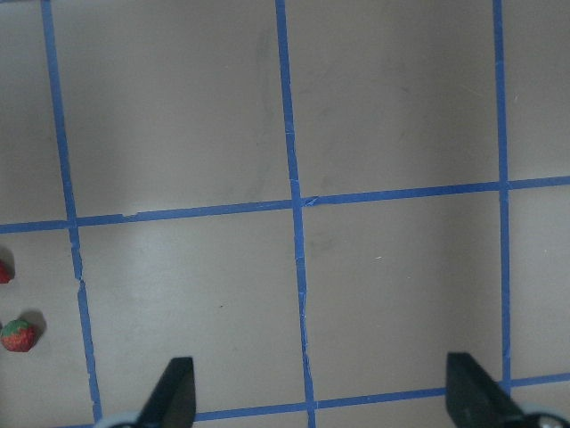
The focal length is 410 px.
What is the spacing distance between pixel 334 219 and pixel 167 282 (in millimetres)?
197

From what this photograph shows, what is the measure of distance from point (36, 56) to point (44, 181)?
12.9 centimetres

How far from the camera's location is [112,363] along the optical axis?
18.19 inches

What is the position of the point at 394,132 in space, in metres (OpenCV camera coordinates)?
(0.119, -0.091, 0.455)

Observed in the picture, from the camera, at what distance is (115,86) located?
0.434 m

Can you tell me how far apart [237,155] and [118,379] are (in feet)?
0.933

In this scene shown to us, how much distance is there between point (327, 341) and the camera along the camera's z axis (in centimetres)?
47.4

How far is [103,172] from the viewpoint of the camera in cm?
44.2

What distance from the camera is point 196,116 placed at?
1.449ft

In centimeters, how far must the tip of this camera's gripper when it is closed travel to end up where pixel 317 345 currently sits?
32.8

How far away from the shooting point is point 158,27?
1.412 ft

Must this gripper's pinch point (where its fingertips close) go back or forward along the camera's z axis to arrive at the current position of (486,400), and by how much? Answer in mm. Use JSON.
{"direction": "back", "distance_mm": 45}

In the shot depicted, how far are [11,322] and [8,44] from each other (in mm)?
290

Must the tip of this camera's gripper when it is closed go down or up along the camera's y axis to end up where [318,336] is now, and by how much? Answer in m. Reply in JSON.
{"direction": "down", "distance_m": 0.081}

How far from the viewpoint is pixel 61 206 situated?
442mm

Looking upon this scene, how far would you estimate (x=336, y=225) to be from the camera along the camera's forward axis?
1.516 ft

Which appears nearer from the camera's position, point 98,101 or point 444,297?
point 98,101

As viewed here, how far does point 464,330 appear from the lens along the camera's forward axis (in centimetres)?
48.2

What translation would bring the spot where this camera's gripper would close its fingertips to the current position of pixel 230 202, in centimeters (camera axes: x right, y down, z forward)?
(-7.3, -7.2, 29.3)

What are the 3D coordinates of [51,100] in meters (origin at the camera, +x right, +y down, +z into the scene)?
(-0.246, -0.121, 0.432)

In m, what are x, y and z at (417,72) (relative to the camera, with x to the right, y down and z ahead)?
(0.143, -0.155, 0.450)

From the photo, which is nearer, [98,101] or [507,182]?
[98,101]

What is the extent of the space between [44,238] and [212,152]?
0.203m

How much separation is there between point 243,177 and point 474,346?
1.091ft
